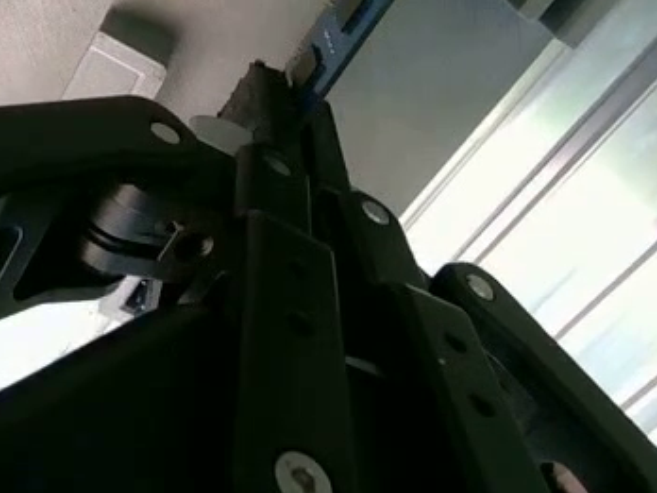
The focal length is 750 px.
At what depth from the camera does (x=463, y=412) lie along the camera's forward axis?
0.09m

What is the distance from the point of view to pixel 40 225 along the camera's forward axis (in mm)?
100

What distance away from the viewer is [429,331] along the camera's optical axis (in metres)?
0.10

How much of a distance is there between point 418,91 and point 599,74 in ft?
0.15

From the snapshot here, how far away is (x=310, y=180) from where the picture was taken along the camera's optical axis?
137mm

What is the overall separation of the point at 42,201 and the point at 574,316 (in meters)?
0.18

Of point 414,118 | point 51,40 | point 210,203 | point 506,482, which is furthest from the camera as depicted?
point 414,118

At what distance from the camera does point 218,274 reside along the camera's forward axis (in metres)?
0.10

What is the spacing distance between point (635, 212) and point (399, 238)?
0.11 metres

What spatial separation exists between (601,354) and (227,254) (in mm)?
177

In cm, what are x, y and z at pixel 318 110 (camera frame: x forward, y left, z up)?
(15.2, 0.2, 2.8)

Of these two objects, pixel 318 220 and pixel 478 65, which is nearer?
pixel 318 220

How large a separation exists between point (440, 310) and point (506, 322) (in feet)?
0.07

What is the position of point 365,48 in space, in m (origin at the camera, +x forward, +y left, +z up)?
(0.170, -0.008, 0.045)

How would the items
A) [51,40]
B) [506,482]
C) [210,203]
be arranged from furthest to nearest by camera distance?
[51,40]
[210,203]
[506,482]

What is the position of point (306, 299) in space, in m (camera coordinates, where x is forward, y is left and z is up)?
(0.093, 0.003, -0.006)

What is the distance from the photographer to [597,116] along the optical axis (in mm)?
195

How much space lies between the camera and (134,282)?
0.12 m

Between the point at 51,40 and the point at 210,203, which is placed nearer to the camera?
the point at 210,203

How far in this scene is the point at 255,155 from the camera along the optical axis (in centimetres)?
12.2

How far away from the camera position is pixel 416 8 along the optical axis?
0.543 ft

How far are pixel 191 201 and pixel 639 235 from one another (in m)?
0.15

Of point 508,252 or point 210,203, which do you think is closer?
point 210,203
